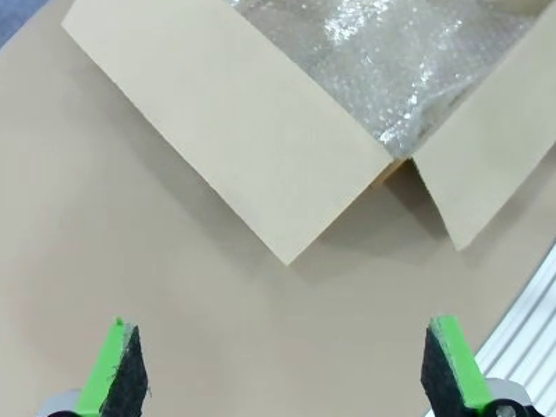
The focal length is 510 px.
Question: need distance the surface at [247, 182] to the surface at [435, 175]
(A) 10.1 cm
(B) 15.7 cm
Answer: B

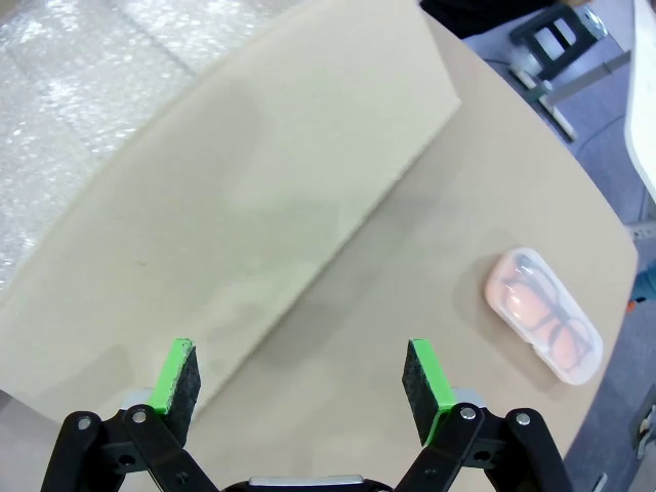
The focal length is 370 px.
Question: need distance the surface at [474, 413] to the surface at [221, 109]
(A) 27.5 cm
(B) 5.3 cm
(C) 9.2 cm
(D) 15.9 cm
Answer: D

